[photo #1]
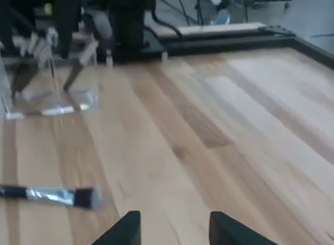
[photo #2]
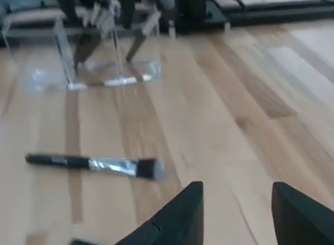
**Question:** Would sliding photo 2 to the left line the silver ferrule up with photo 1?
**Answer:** yes

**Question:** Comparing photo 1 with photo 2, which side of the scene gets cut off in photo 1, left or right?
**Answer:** left

